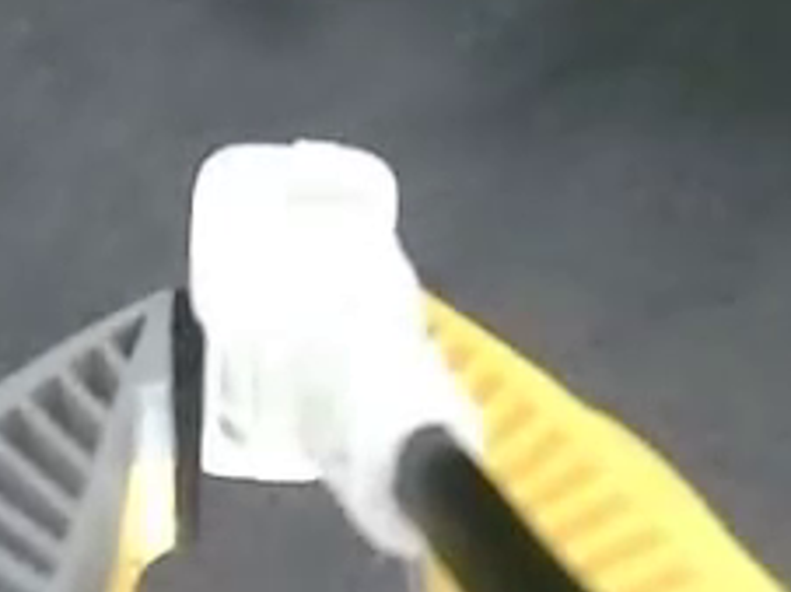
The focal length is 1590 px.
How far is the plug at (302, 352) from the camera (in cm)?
13.1
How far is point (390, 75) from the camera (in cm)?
15.7
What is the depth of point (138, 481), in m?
0.113
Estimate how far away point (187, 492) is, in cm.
12.3
